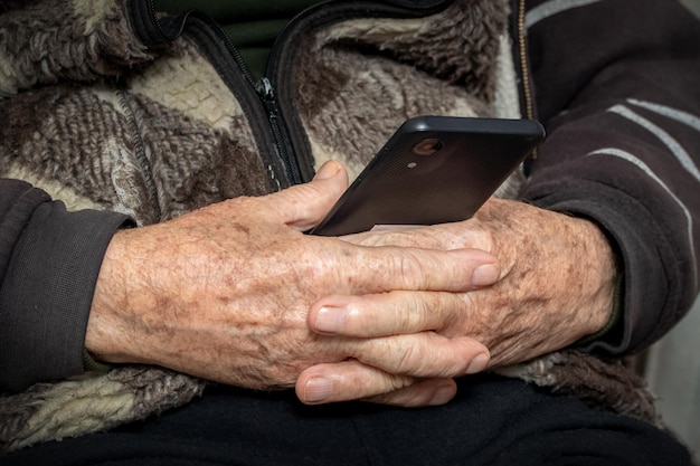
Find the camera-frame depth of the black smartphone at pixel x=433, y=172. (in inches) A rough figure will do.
25 in
